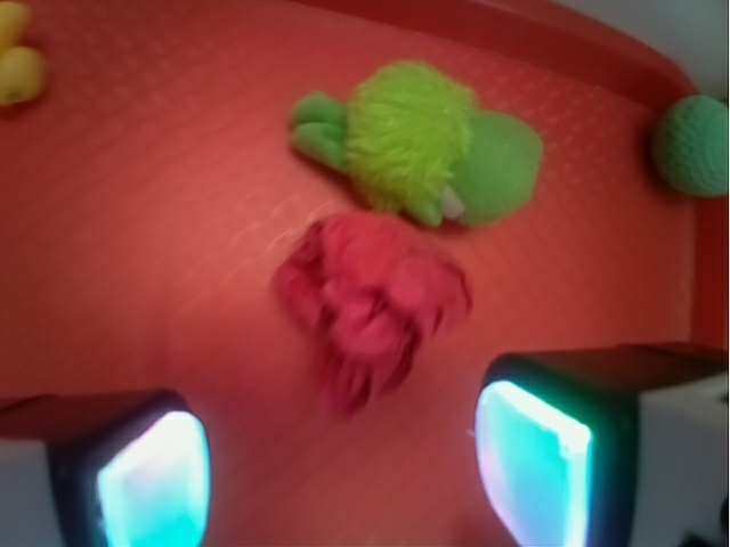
Question: How far is the surface at (275, 285) from me, looking through this camera? Tell me briefly.
Answer: Around 0.122 m.

Question: depth of the surface at (226, 214)
Answer in a sentence.
Answer: The camera is 0.121 m from the surface at (226, 214).

Question: Estimate the distance from the camera to the surface at (107, 157). Answer in a sentence.
Answer: It's 0.115 m away.

Question: is the surface at (278, 316) closer than 0.3 m to the camera
Write 1 for yes and 0 for no.
Answer: 1

Question: Give me the range from the camera to the surface at (265, 345). Tell me briefly.
Answer: Roughly 0.121 m.

